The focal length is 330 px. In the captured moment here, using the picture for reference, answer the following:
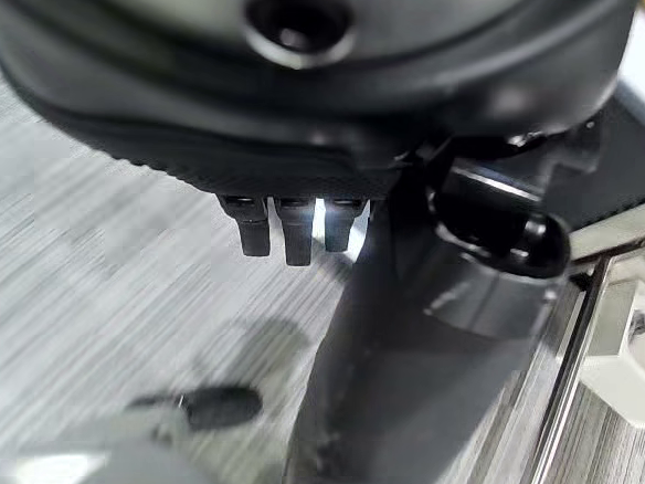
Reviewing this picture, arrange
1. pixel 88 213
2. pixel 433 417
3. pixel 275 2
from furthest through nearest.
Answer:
1. pixel 88 213
2. pixel 433 417
3. pixel 275 2

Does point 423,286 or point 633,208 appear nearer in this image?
point 423,286

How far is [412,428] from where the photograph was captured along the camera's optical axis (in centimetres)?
6.9

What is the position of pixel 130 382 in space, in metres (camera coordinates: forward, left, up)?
(0.529, 0.298, -0.220)

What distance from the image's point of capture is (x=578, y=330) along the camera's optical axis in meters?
0.567

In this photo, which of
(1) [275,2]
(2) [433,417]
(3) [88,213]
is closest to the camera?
(1) [275,2]

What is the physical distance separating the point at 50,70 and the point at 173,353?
0.587 m

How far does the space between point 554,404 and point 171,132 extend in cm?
66.8

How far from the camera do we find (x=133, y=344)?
21.48 inches

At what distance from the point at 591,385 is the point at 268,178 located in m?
0.954

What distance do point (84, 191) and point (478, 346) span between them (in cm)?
70.3

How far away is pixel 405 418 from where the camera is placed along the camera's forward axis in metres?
0.069

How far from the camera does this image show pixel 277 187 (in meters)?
0.078

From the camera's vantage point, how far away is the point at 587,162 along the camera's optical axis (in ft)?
0.180

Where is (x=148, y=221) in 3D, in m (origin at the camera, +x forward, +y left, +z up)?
(0.614, 0.307, 0.035)

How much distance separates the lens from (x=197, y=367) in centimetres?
56.2

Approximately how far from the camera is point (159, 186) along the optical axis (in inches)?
25.11

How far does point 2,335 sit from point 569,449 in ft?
3.517

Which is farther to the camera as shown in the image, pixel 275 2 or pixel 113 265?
pixel 113 265

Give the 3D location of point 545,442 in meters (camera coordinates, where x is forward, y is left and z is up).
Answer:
(0.495, -0.341, -0.307)

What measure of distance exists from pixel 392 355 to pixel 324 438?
3.7 cm

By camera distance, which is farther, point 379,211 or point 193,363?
point 193,363

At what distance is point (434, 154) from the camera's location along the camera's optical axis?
0.061 meters
